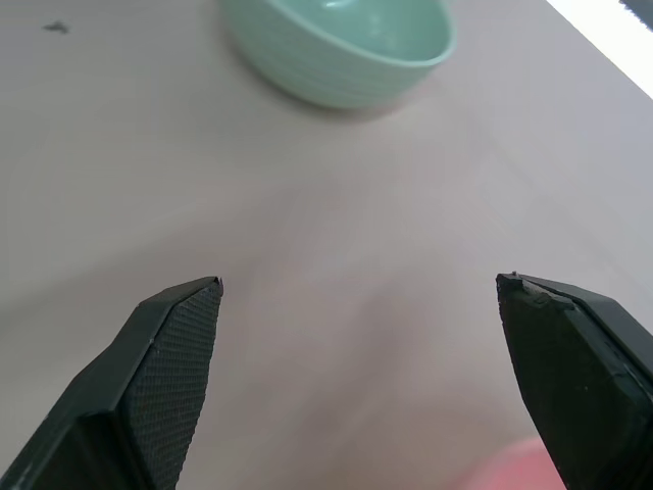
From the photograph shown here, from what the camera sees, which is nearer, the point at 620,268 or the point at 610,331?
the point at 610,331

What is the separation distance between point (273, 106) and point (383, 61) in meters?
0.066

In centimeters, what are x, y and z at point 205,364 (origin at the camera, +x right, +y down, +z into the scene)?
(-2.6, 2.7, 9.1)

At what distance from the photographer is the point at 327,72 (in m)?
0.187

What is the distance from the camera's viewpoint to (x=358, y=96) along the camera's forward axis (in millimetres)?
204

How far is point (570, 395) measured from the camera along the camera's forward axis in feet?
0.225

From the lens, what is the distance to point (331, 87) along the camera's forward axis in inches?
7.74

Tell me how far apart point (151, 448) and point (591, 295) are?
0.271ft

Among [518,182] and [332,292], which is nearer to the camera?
[332,292]

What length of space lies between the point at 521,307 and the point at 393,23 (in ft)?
0.726

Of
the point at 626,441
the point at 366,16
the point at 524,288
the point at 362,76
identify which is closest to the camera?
the point at 626,441

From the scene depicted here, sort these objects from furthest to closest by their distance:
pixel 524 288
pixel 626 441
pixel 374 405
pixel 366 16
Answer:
pixel 366 16 → pixel 374 405 → pixel 524 288 → pixel 626 441

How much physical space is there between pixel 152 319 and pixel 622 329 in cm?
8.0

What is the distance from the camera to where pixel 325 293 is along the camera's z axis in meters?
0.173

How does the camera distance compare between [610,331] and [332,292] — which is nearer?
[610,331]

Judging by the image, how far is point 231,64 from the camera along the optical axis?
0.219m

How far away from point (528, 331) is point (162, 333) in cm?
7.2

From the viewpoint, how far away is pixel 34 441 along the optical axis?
2.12 inches

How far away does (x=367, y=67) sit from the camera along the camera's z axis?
0.597 ft

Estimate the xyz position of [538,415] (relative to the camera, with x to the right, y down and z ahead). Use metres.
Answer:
(0.043, 0.034, 0.080)

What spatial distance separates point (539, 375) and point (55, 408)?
8.5 cm

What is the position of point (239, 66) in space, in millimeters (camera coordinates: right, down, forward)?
(-45, -98, 221)

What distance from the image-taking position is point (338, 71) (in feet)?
0.609
